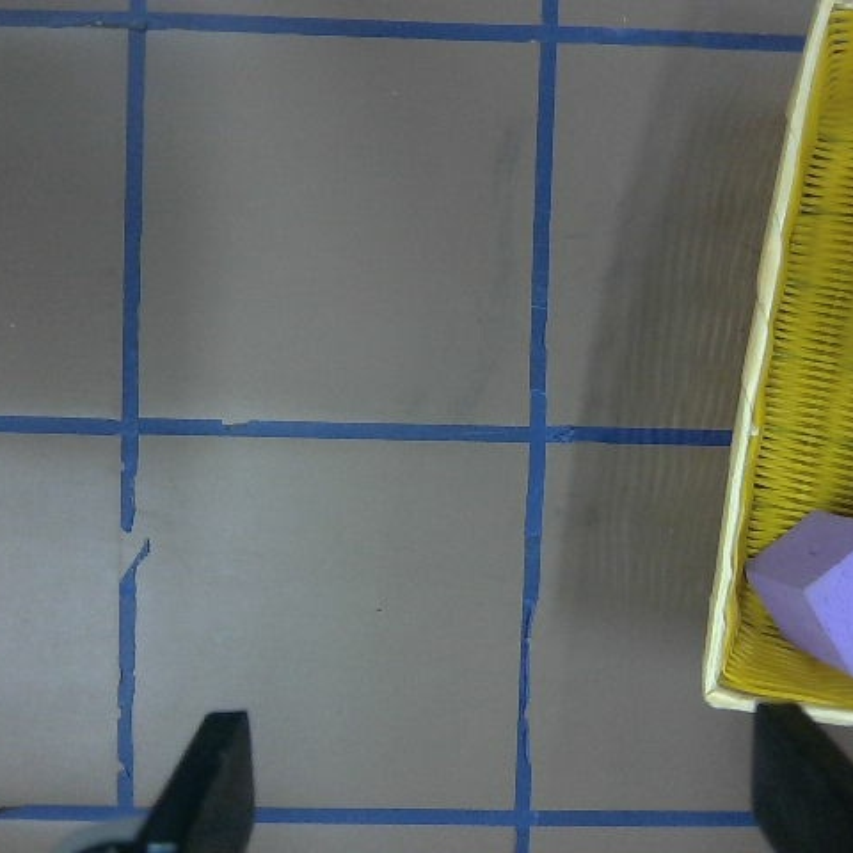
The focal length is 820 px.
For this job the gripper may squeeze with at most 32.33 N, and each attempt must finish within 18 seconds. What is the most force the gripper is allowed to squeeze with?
The gripper may squeeze with at most 32.33 N.

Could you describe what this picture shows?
A gripper's dark fingers are over a brownish-grey surface marked with a grid of blue tape, with a yellow woven basket holding a purple block at the right.

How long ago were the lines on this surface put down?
Can't tell from the photo.

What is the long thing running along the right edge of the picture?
A yellow woven basket.

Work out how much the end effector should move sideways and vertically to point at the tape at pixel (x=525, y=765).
right 4.2 centimetres; down 18.5 centimetres

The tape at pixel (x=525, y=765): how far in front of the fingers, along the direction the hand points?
33.7 centimetres

